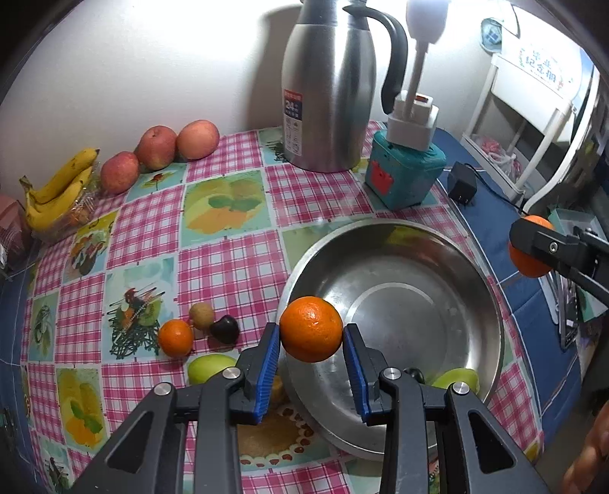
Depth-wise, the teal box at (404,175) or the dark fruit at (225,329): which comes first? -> dark fruit
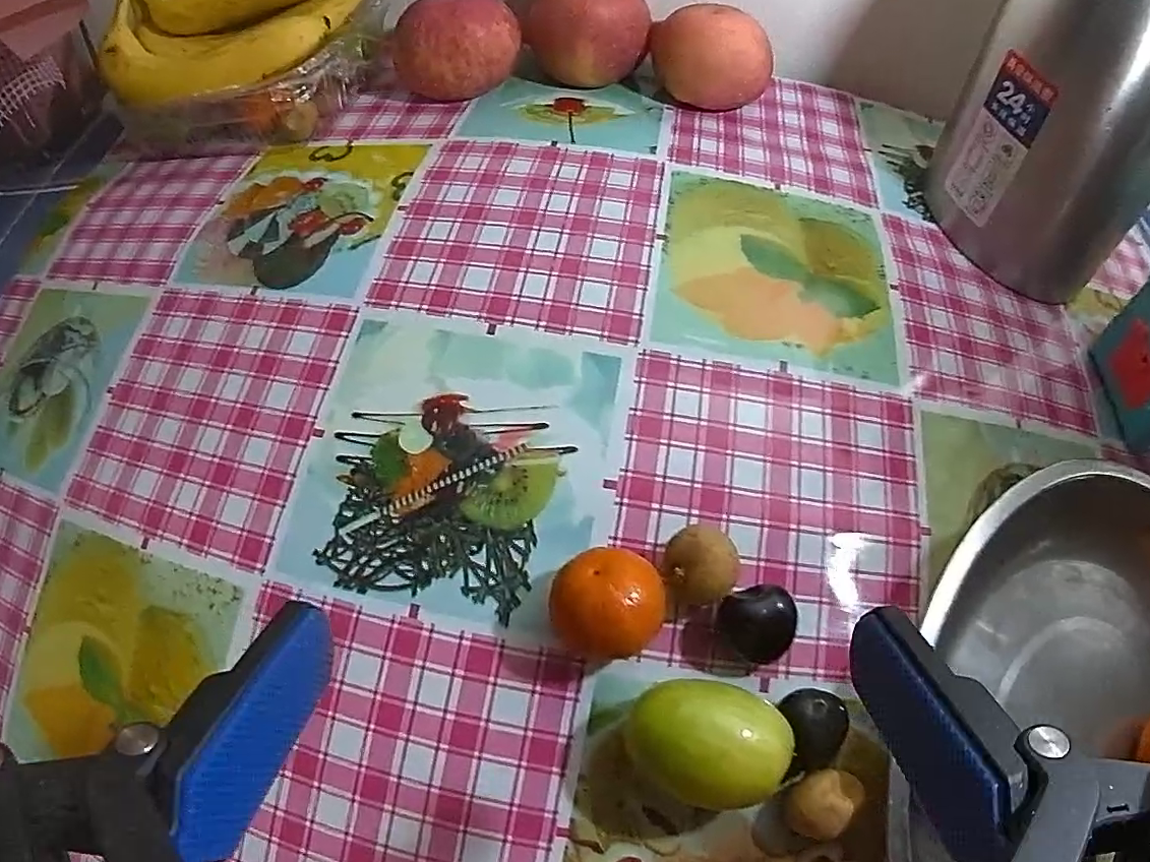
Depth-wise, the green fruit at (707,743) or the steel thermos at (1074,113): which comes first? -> green fruit
